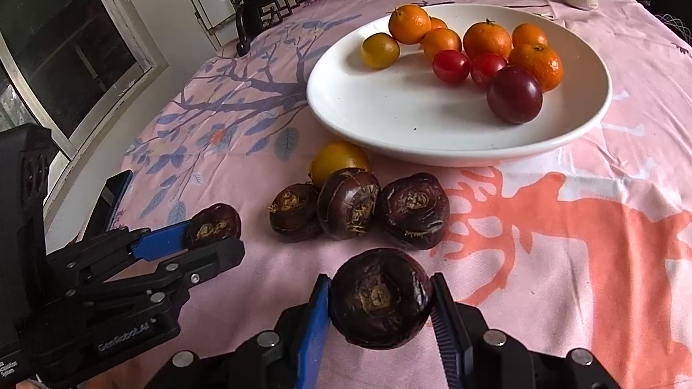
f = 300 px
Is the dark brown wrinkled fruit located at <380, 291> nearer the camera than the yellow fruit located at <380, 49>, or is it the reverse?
dark brown wrinkled fruit
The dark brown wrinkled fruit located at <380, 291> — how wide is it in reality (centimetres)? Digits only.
3.6
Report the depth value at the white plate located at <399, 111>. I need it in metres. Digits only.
0.227
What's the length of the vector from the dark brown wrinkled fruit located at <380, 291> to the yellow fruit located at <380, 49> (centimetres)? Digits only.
23.1
